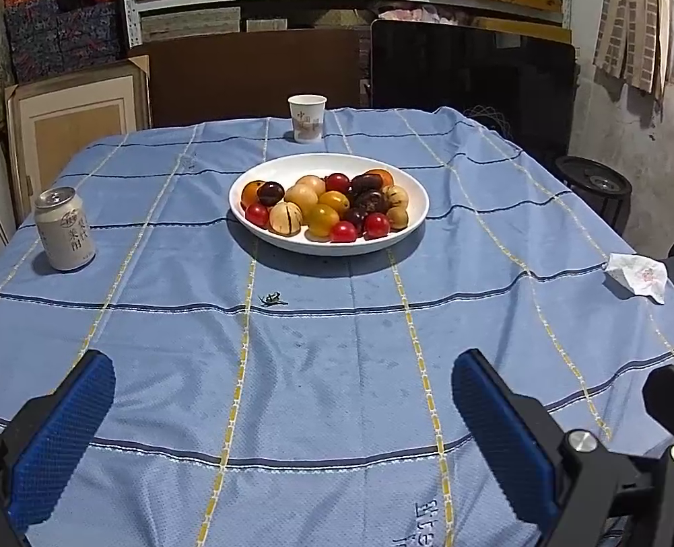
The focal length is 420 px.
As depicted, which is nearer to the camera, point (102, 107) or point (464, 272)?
point (464, 272)

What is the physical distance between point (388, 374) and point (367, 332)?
0.177 feet

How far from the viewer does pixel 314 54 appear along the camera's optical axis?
1.431 meters

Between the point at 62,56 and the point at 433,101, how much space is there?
156.4 cm

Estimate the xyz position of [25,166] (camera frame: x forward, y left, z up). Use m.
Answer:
(1.306, 1.269, 0.423)

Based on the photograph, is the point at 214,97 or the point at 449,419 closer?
the point at 449,419

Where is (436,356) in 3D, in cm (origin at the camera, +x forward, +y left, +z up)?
(36.2, -9.1, -7.5)

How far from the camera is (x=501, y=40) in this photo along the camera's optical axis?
4.674 feet

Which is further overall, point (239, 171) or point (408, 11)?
point (408, 11)

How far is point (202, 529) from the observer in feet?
0.724

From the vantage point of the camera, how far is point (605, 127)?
1.534 metres

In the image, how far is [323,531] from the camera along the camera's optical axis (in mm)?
227

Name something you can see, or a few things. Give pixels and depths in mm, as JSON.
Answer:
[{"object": "whole tabletop", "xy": [289, 402], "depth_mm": 317}, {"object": "round fruits", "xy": [324, 212], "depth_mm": 477}, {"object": "paper cup", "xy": [307, 118], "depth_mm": 734}, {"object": "metal drink can", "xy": [64, 231], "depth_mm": 400}]

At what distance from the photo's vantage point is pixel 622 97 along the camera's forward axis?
4.518 feet

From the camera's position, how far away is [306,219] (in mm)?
500

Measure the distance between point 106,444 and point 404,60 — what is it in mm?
1561

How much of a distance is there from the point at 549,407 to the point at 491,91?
5.174ft

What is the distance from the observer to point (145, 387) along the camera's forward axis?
0.315 meters
